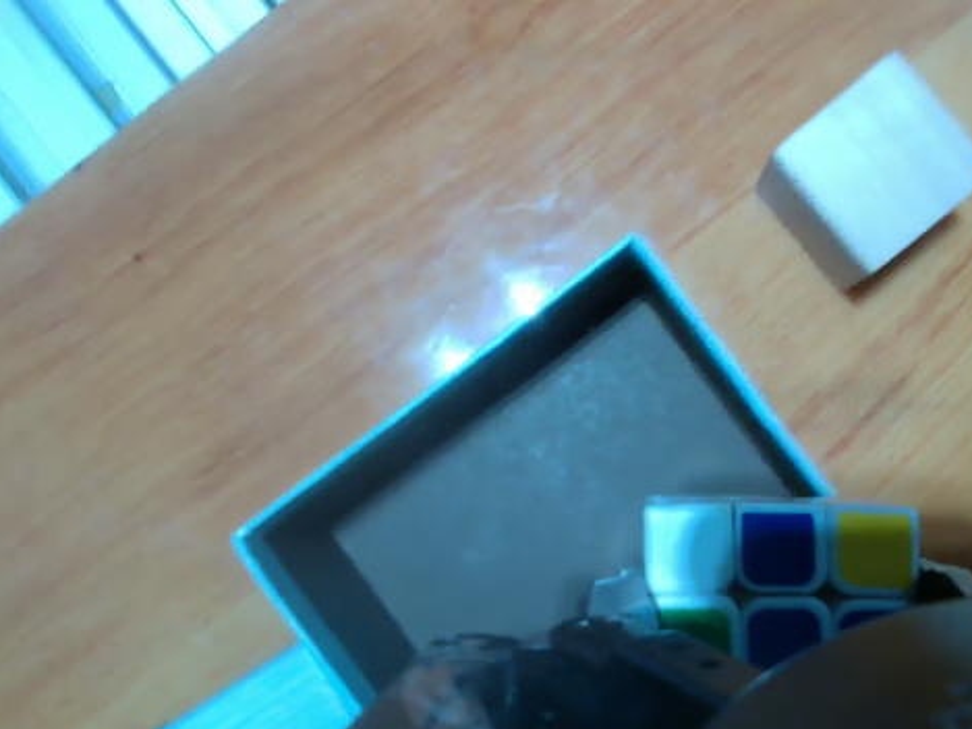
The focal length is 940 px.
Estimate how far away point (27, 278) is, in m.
0.348
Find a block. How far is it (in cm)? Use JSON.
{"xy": [877, 166], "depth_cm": 29.3}
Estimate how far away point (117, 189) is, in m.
0.348
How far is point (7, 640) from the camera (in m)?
0.342
